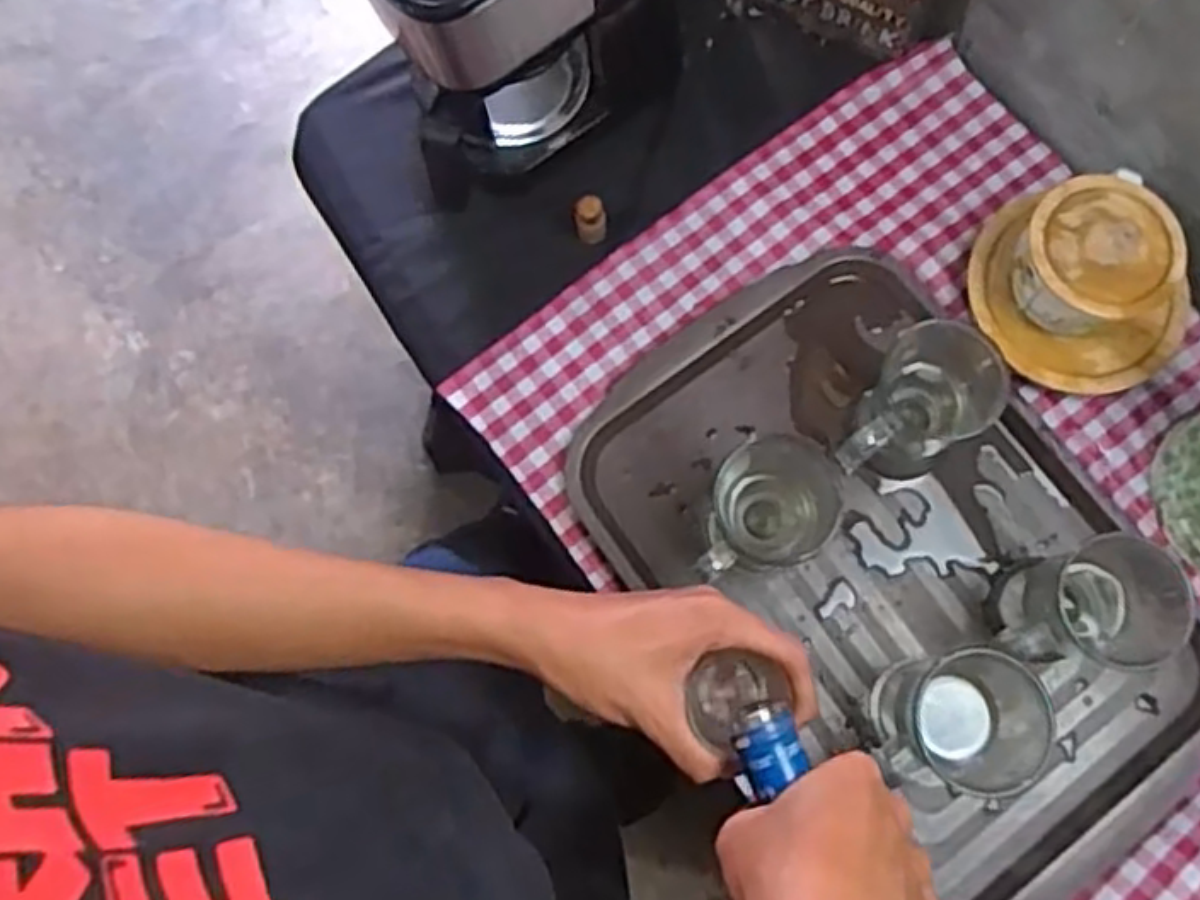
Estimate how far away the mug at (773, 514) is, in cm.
68.8
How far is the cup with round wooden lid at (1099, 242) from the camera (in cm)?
72.8
